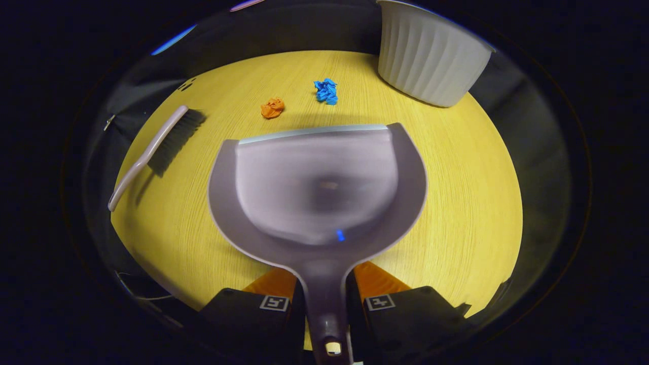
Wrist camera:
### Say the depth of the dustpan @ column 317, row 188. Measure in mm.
approx. 169 mm

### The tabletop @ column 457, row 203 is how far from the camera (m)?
approx. 0.157 m

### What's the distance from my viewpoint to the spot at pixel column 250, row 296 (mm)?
approx. 64 mm

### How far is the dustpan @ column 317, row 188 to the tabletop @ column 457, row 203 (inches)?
approx. 7.1 in

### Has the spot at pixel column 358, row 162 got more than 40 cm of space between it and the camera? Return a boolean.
false

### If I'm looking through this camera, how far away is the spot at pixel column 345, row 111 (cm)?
approx. 20.6 cm

